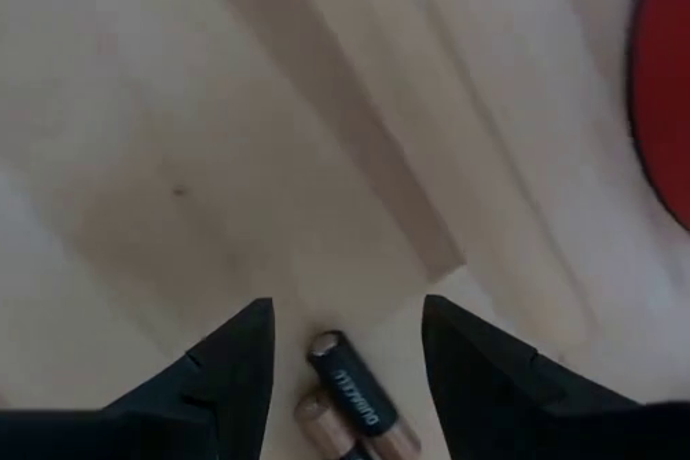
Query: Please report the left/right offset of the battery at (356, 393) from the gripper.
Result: Right: 0.7 cm.
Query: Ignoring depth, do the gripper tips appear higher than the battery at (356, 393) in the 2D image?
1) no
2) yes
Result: 2) yes
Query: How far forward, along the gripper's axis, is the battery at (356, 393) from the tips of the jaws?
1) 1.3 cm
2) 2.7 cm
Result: 1) 1.3 cm
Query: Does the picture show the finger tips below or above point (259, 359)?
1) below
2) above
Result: 2) above
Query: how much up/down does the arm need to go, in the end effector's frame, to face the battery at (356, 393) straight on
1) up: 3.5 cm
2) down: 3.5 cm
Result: 2) down: 3.5 cm
